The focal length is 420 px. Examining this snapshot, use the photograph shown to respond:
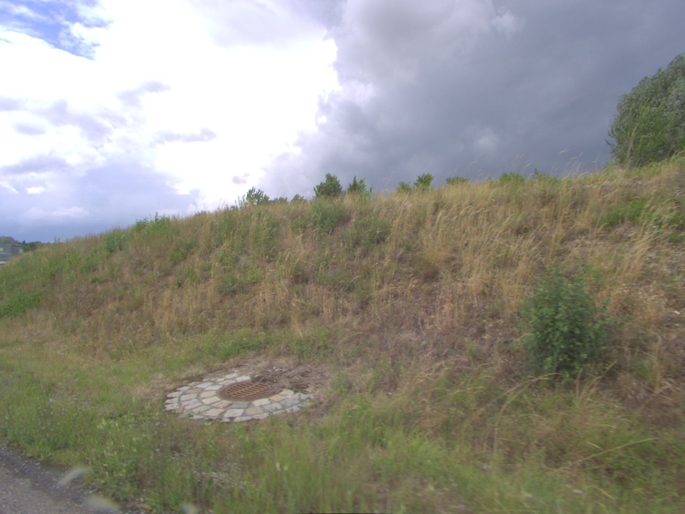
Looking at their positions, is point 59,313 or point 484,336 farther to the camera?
point 59,313

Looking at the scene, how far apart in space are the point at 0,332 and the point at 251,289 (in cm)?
800

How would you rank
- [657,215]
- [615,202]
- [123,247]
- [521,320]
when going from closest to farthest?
[521,320], [657,215], [615,202], [123,247]

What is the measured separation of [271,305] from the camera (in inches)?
312

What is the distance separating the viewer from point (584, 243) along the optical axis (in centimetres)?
649

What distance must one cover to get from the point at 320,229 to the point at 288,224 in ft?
5.70

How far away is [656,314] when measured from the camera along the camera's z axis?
4.92 metres

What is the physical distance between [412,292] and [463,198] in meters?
3.08

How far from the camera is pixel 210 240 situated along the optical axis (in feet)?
38.4

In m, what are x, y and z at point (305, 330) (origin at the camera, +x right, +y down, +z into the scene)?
(-0.61, 1.15, 6.84)

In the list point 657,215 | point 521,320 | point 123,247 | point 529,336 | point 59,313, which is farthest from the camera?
point 123,247

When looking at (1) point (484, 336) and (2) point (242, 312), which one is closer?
(1) point (484, 336)

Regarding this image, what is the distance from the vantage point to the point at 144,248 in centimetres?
1397

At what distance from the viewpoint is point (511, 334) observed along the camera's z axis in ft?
18.3

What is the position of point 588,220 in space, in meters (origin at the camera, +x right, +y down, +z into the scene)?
(4.03, -0.57, 6.90)

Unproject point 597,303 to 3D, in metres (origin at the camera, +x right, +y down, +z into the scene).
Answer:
(3.01, 0.52, 4.95)

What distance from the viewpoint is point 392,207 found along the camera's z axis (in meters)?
9.73

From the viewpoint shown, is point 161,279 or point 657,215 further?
point 161,279

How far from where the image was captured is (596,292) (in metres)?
5.55

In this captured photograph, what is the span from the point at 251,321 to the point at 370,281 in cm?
226

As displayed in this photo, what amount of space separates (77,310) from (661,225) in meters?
13.2

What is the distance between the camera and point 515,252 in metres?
6.82

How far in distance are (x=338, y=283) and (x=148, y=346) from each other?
12.6ft
